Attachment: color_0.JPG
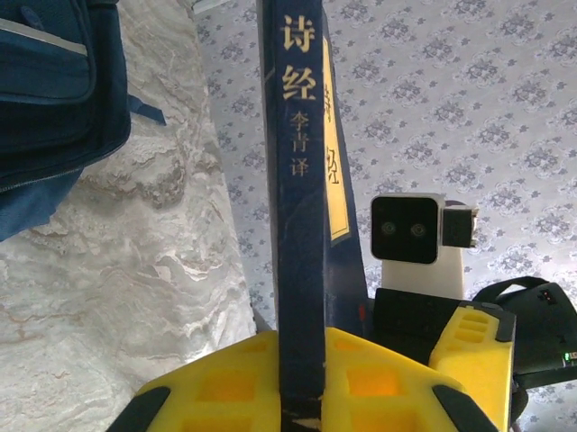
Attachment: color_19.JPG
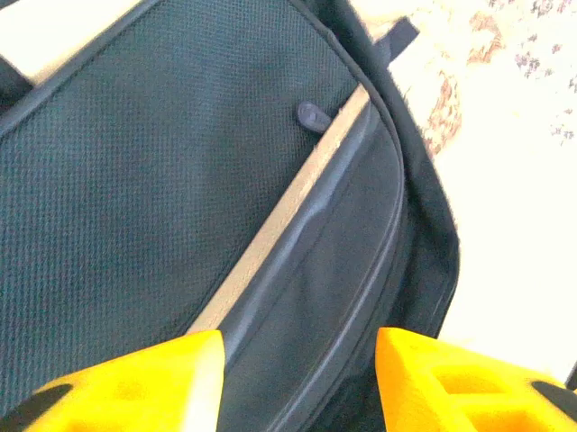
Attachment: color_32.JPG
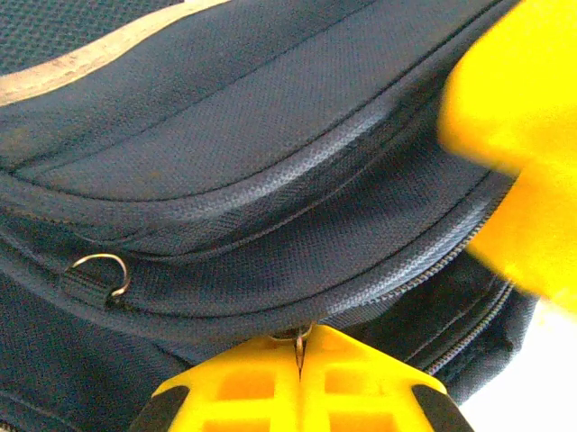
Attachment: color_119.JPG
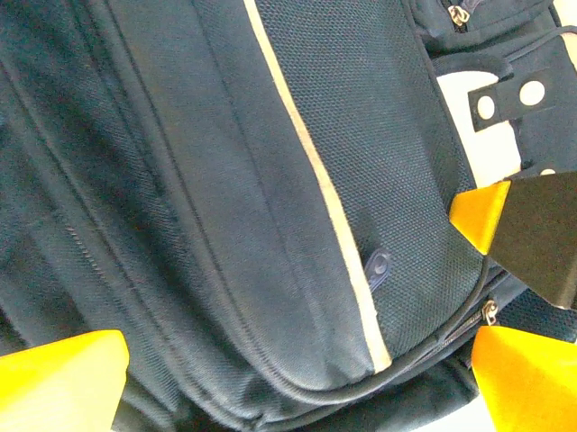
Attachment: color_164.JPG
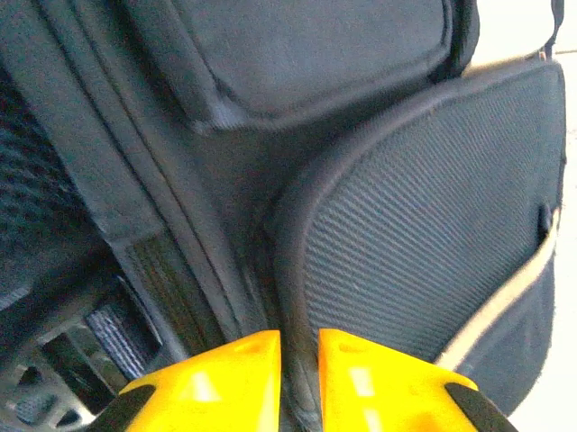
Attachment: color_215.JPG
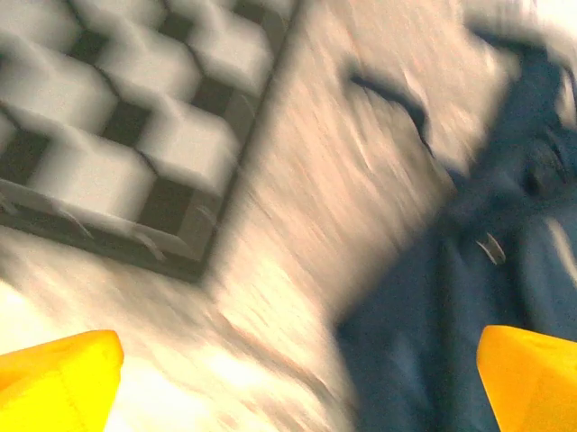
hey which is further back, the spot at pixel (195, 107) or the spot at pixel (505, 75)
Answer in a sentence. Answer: I think the spot at pixel (505, 75).
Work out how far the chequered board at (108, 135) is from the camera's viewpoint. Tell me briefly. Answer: Approximately 19.9 centimeters.
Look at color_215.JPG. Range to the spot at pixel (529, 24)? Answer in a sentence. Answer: That's 37.0 centimeters.
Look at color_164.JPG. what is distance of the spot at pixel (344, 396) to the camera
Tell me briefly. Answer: Around 6.0 centimeters.
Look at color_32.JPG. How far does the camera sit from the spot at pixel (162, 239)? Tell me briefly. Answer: 8.2 centimeters.
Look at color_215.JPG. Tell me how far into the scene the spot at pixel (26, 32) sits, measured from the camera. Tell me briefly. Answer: 20.1 centimeters.
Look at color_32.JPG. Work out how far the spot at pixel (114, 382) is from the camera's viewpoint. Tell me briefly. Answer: Close to 11.7 centimeters.
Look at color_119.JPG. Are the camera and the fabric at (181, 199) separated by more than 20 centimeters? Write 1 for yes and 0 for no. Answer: 0
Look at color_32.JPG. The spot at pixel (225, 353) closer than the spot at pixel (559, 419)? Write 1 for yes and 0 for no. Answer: 1
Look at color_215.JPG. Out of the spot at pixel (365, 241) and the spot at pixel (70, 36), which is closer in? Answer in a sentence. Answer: The spot at pixel (70, 36) is the nearer one.
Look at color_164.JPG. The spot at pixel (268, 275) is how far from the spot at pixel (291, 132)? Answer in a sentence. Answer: That's roughly 4.9 centimeters.
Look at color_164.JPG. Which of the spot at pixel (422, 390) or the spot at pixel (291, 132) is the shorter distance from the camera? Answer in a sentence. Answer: It's the spot at pixel (422, 390).
